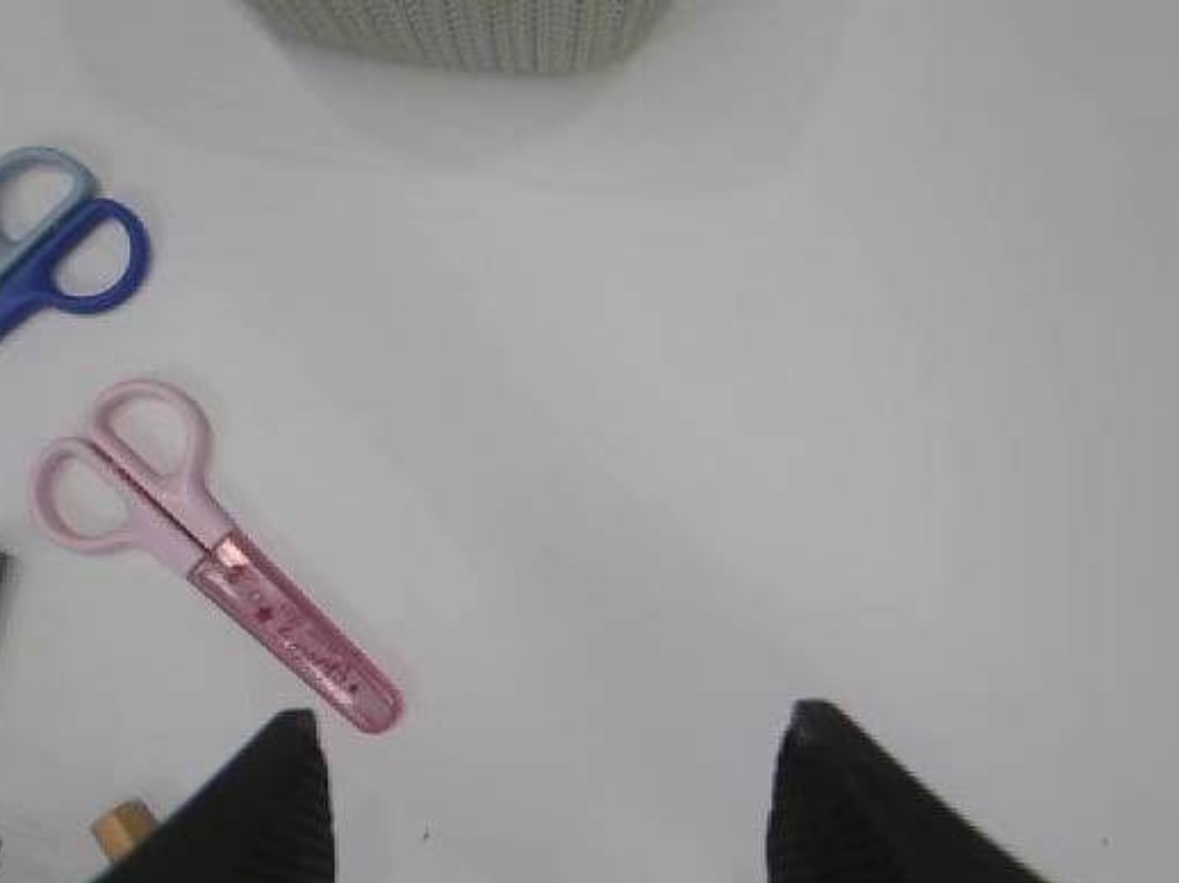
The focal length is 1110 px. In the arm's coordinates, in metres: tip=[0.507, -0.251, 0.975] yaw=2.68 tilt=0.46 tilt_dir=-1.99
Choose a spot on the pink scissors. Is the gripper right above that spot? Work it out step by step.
Pink scissors: at (178, 522)
Going straight down, the gripper lands at: (548, 616)
Error right in the image ≈ -0.103 m
Error up in the image ≈ 0.027 m
Image right, in the arm's axes = (cos(yaw), sin(yaw)) = (cos(2.68), sin(2.68)) = (-0.895, 0.445)
Image up, in the arm's axes = (-sin(yaw), cos(yaw)) = (-0.445, -0.895)
Move = error right · image right + error up · image up = -0.103 · (-0.895, 0.445) + 0.027 · (-0.445, -0.895) = (0.080, -0.070) m
Goal = tip + move = (0.507, -0.251) + (0.080, -0.070) = (0.587, -0.321) m
Length of the move = √(0.080² + (-0.070)²) = 0.106 m
Lined up (within 0.02 m)? 0.106 ≥ 0.02, so no
